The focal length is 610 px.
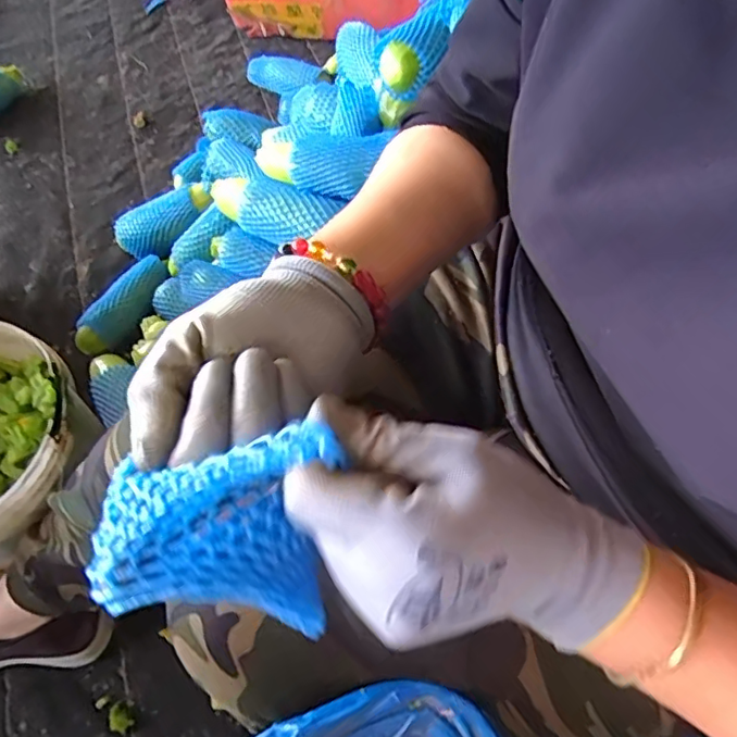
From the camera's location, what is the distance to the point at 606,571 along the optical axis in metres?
0.248

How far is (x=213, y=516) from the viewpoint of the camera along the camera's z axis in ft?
0.834

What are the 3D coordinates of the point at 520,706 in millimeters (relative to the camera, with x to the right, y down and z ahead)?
(87, 194, 354)

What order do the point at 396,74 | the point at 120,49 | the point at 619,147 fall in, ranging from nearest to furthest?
the point at 619,147, the point at 396,74, the point at 120,49

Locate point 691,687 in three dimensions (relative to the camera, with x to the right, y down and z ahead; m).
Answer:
(0.132, 0.130, 0.250)

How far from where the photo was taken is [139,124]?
3.942 feet

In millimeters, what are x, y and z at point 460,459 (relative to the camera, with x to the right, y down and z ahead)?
(35, 35, 235)

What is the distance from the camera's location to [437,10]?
66.3 centimetres

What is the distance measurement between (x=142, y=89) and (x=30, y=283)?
0.523m

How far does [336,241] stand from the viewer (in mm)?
332

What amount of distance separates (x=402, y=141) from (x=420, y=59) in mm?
347

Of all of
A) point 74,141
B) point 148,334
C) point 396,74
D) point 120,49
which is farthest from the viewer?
point 120,49

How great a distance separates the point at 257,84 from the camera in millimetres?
1226

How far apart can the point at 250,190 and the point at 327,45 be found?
0.710m

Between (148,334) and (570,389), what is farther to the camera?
(148,334)

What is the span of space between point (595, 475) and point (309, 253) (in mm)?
215

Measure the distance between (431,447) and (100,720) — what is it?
2.239ft

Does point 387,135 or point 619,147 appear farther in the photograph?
point 387,135

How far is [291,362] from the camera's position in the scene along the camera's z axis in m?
0.278

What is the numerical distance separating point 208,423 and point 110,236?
36.39 inches

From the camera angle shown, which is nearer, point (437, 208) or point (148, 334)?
point (437, 208)

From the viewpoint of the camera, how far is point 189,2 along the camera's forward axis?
4.631ft

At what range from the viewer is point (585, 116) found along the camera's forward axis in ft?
0.756
